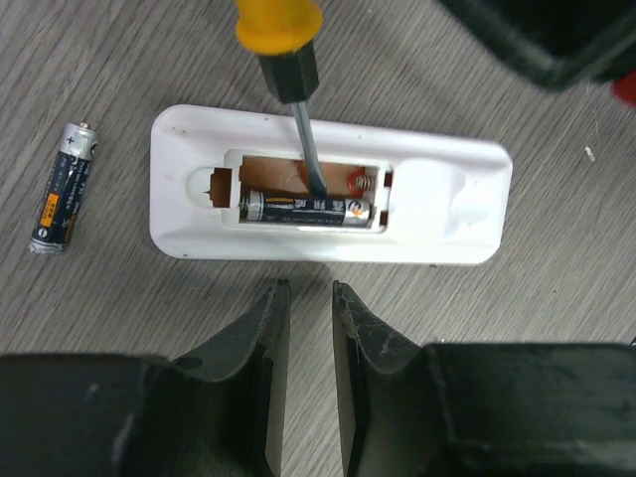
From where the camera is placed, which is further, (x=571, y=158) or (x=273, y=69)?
(x=571, y=158)

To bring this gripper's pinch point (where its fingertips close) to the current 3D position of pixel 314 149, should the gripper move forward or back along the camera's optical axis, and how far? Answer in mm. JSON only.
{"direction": "back", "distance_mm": 22}

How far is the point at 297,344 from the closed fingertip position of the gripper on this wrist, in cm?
2.7

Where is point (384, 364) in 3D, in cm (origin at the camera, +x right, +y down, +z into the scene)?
(1.2, 2.2, 6.9)

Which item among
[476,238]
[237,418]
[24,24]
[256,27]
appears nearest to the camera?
[237,418]

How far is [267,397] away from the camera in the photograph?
7.6cm

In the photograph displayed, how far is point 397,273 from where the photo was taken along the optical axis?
0.544 feet

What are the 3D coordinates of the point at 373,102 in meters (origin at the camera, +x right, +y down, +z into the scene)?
(0.021, -0.053, 0.149)

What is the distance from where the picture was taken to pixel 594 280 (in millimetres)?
197

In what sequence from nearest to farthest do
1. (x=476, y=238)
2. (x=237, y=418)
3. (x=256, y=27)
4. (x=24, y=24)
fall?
(x=237, y=418) → (x=256, y=27) → (x=24, y=24) → (x=476, y=238)

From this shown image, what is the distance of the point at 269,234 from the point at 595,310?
0.177m

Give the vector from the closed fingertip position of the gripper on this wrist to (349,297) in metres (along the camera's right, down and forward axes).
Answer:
(0.013, -0.001, -0.031)

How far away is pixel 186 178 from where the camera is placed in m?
0.128

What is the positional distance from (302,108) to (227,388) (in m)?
0.085

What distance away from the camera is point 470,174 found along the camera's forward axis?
0.155 m

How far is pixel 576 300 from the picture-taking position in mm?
196

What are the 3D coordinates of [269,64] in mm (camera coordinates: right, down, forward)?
(-11, -40, 87)

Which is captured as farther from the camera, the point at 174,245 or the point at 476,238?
the point at 476,238

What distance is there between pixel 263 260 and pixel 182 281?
3.1cm

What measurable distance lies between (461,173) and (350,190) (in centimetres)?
4.6

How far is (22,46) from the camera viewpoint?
4.60 inches

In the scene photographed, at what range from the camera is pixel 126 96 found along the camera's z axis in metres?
0.127

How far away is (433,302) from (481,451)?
0.150m

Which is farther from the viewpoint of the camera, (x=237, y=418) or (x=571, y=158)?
(x=571, y=158)

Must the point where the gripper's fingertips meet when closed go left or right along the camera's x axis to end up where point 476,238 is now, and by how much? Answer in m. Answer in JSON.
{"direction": "right", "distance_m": 0.069}

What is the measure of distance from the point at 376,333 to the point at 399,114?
0.096 meters

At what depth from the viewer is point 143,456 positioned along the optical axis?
0.030 m
